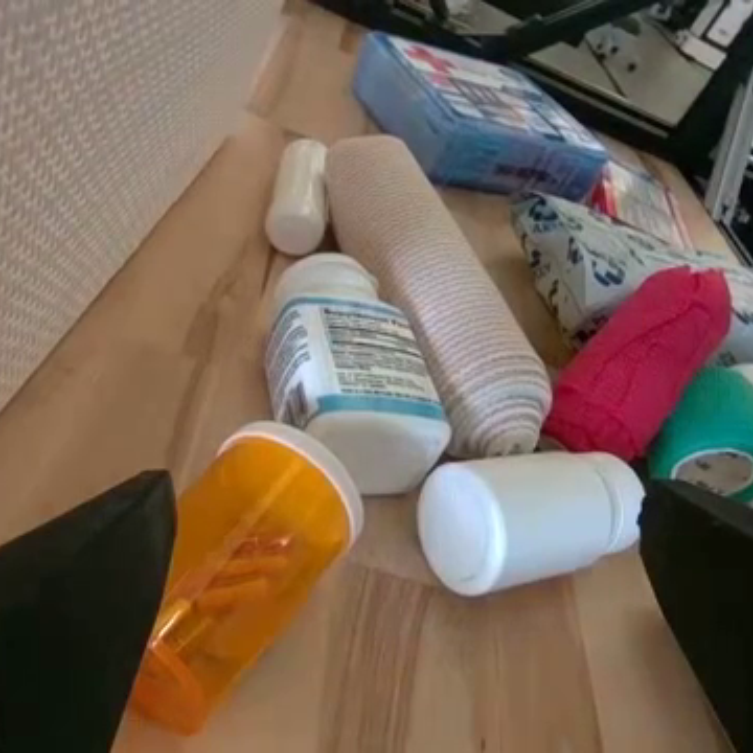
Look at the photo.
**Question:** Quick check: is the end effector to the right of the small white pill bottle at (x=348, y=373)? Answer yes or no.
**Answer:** Yes.

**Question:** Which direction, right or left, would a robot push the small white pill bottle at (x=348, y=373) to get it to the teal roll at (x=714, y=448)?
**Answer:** Right.

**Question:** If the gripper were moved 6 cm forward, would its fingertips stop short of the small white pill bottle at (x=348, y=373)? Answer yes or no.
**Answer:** Yes.

